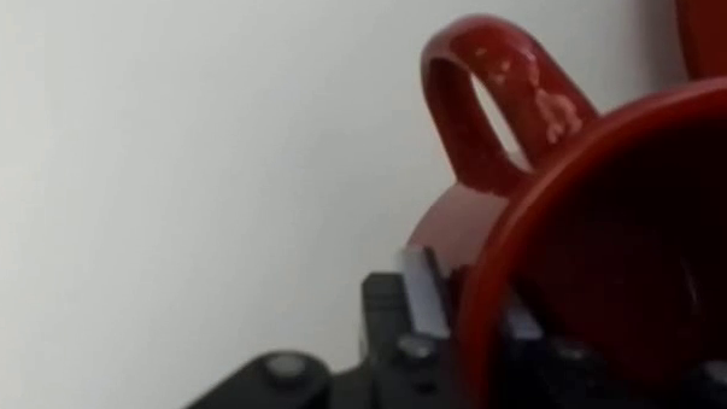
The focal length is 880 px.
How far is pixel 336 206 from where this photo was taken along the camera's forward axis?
278mm

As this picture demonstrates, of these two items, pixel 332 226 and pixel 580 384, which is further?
pixel 332 226

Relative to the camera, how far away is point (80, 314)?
0.267 metres

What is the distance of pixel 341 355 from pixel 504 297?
142 millimetres

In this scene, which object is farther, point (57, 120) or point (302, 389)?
point (57, 120)

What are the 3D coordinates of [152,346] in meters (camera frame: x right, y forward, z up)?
(-0.067, 0.273, -0.045)

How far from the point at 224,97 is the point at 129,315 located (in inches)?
2.92

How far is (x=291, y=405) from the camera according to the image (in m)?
0.111

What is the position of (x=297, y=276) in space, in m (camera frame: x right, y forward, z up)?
(-0.021, 0.279, -0.023)

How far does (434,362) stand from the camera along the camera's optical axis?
127mm

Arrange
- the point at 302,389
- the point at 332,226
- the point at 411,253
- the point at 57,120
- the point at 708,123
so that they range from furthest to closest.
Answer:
the point at 332,226 > the point at 57,120 > the point at 411,253 > the point at 708,123 > the point at 302,389

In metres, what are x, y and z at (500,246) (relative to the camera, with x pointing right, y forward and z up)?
(0.020, 0.136, -0.006)

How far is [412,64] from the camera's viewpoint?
0.906ft

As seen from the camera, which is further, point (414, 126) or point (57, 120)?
point (414, 126)

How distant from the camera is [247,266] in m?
0.275

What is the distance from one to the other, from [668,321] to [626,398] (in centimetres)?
9.7

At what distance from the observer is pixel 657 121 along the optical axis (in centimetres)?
13.4

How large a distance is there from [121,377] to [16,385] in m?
0.033

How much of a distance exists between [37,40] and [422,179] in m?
0.125

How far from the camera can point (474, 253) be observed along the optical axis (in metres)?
0.145

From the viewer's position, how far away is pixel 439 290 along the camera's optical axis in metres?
0.154

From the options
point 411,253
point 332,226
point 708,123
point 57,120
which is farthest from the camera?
point 332,226

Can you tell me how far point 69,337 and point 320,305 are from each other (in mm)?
79
